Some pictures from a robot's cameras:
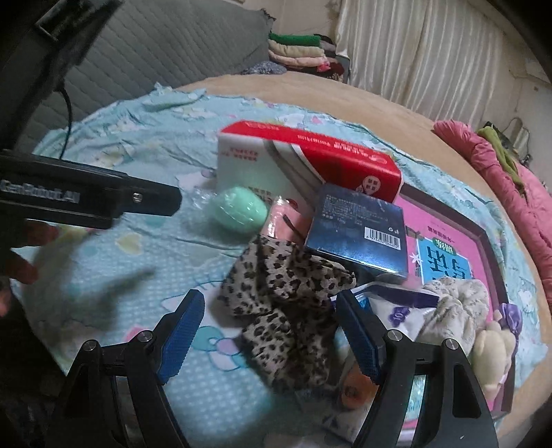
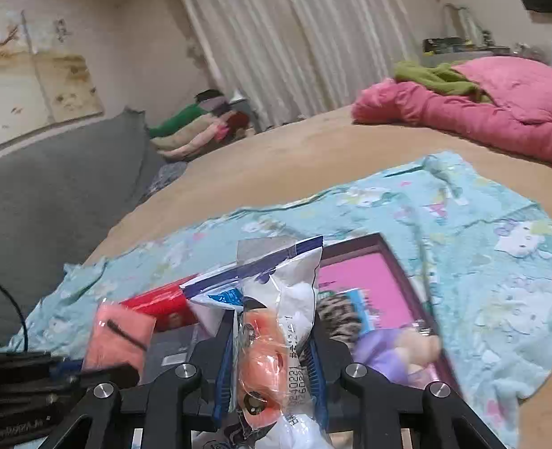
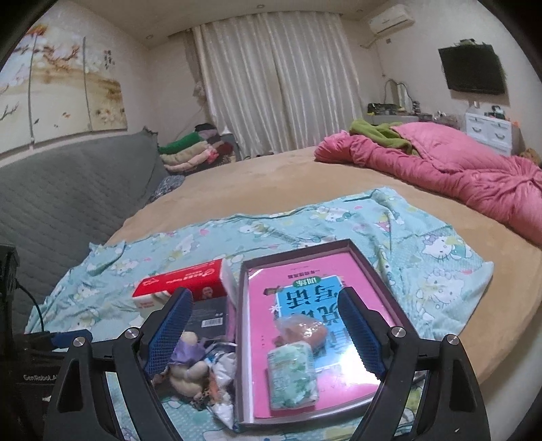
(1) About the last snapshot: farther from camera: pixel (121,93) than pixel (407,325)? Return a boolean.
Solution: true
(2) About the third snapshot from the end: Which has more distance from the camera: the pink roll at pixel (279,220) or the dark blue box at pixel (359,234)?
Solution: pink roll
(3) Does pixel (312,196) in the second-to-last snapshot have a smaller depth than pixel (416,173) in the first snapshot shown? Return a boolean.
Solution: false
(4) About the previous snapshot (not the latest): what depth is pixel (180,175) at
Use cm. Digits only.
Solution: 159.0
